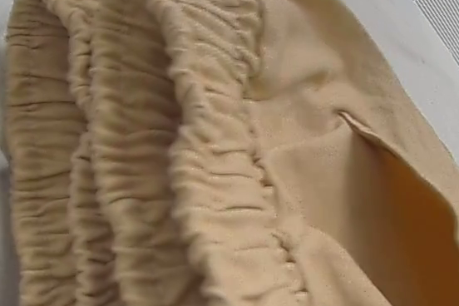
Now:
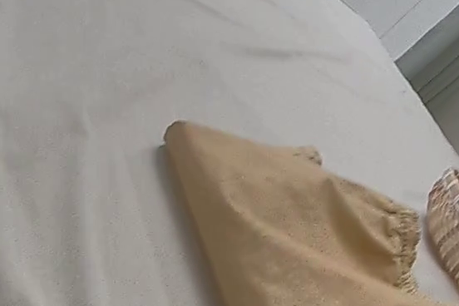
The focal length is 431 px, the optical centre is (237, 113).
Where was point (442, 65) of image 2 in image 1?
out of view
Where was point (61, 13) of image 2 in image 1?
out of view
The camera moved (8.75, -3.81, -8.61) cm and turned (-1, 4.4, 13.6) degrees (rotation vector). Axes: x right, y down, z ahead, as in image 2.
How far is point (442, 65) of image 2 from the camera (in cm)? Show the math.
In image 1: out of view, so can't triangulate
Depth ~ 182.5 cm
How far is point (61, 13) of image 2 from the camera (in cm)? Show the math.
In image 1: out of view, so can't triangulate
Depth ~ 33.6 cm
